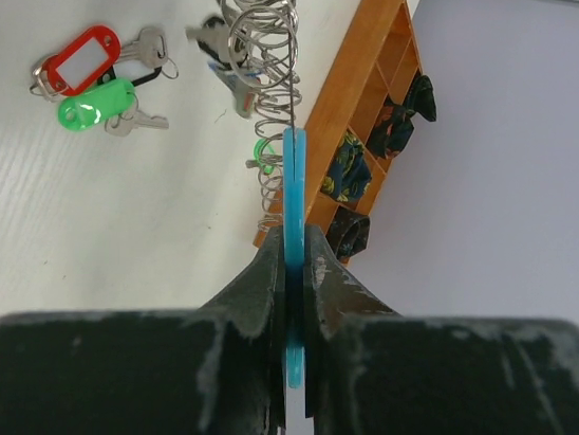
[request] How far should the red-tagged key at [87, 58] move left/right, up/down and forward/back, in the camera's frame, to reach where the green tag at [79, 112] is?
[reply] Left 9 mm, down 29 mm, forward 9 mm.
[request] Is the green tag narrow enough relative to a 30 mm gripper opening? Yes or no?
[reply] Yes.
